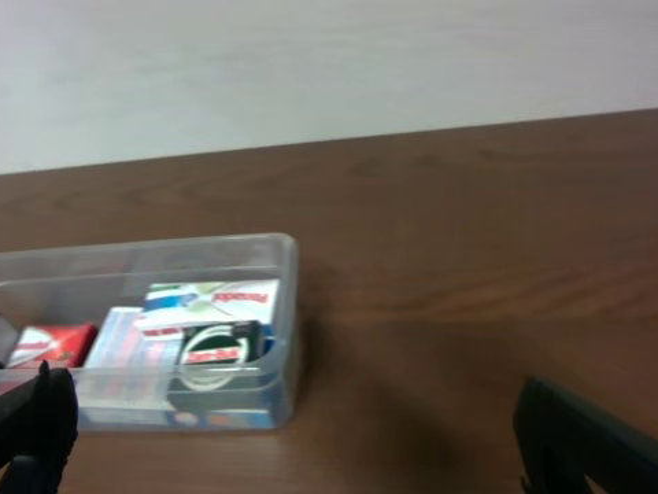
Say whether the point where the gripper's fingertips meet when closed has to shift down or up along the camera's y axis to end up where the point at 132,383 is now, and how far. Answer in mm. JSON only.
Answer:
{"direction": "down", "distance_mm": 64}

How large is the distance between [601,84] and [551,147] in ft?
0.370

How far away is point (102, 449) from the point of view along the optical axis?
0.346m

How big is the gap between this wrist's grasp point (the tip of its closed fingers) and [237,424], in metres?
0.276

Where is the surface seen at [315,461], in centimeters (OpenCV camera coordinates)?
(-1.0, 15.6, 32.4)

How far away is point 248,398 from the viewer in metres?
0.318

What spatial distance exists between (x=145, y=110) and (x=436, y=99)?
1.374 feet

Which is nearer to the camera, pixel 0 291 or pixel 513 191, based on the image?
pixel 0 291

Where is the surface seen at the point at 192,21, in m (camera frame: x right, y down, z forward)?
(-0.175, -0.289, 0.554)

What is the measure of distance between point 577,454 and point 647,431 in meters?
0.307

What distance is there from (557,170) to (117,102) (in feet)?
1.976

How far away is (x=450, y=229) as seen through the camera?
19.29 inches

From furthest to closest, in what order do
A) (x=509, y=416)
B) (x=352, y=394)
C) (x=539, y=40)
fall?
(x=539, y=40), (x=352, y=394), (x=509, y=416)

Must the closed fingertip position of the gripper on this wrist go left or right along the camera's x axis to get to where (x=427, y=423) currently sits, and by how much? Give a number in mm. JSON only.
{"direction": "right", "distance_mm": 80}

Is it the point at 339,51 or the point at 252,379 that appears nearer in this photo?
the point at 252,379

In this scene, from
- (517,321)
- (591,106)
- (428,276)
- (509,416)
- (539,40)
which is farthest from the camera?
(591,106)

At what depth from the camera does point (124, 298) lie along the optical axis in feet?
1.390

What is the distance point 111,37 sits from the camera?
0.570 m

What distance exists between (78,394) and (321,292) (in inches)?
9.02

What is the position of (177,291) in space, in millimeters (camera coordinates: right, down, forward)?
(-137, 40, 392)

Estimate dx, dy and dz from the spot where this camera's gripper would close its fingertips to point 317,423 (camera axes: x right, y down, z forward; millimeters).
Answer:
(-2, 103, 252)

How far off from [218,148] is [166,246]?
337 millimetres

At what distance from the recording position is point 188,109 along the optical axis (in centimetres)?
63.8

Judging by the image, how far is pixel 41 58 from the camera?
0.591 m

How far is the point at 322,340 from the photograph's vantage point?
0.403m

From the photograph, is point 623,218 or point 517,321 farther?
point 623,218

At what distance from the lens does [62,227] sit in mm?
584
